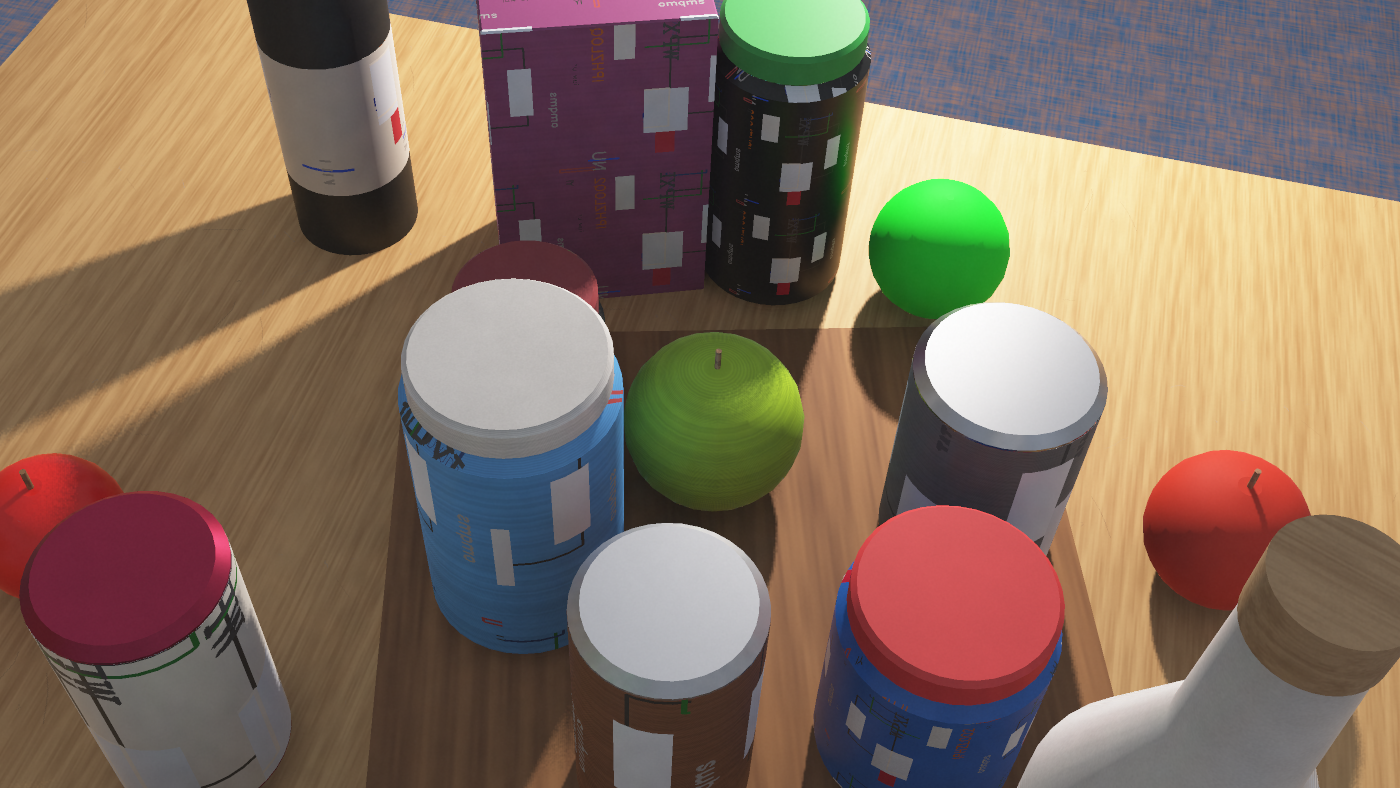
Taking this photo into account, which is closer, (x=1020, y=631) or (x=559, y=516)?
(x=1020, y=631)

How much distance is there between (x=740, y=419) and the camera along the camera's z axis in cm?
60.0

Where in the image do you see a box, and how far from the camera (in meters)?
(604, 132), 0.648 meters

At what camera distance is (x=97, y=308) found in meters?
0.713

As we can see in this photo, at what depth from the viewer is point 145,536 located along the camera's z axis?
19.19 inches

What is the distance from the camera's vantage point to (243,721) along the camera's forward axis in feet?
1.720

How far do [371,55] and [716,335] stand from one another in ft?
0.660

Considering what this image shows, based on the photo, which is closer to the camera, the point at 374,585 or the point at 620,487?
the point at 620,487

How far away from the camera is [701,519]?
64.7cm

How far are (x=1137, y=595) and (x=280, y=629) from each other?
35.7 cm

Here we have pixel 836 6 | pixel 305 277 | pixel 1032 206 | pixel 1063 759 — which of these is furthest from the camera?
pixel 1032 206

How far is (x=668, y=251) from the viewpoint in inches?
27.98

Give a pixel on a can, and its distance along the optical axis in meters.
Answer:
(158, 643), 0.465 meters

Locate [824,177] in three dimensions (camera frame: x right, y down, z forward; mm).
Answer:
(56, -97, 665)

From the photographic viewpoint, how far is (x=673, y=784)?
0.507m

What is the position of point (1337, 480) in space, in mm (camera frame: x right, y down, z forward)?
(289, 39, 675)

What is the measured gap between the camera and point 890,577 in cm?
50.5

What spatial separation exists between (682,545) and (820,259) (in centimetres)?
25.3

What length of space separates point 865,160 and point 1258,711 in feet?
1.776
